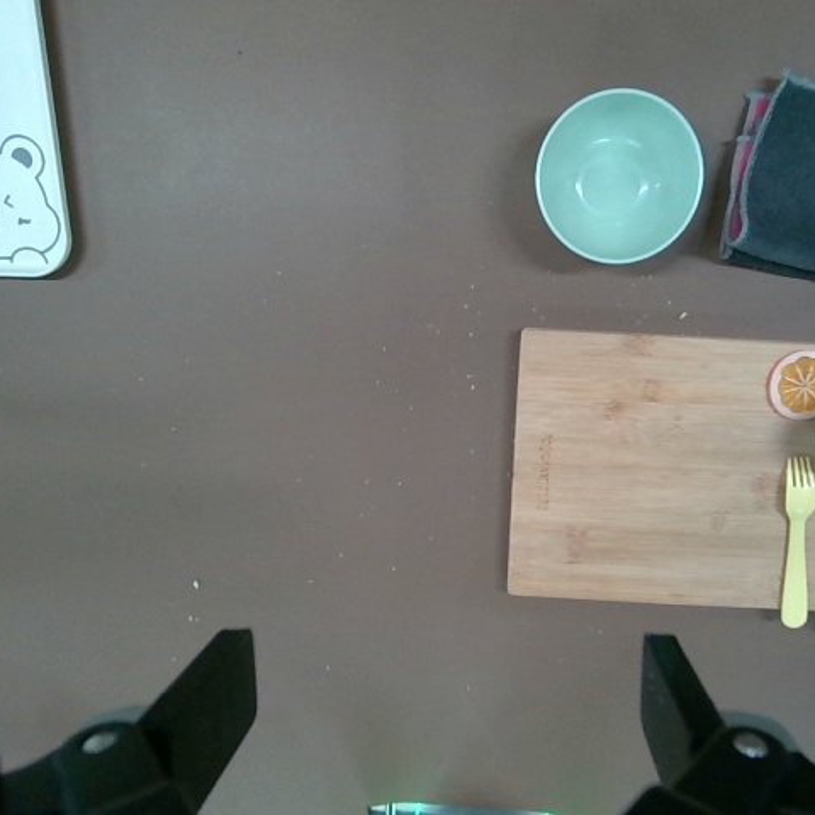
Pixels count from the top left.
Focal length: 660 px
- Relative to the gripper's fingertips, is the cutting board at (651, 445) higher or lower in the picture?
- The cutting board at (651, 445) is higher in the picture.
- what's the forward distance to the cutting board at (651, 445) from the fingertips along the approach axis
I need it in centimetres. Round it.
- 39 cm in the pointing direction.
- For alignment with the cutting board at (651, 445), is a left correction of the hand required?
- No
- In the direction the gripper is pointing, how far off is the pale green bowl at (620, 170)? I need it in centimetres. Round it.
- Close to 36 cm.
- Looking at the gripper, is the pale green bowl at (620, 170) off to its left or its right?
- right
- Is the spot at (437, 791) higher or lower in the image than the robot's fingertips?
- The spot at (437, 791) is lower in the image.
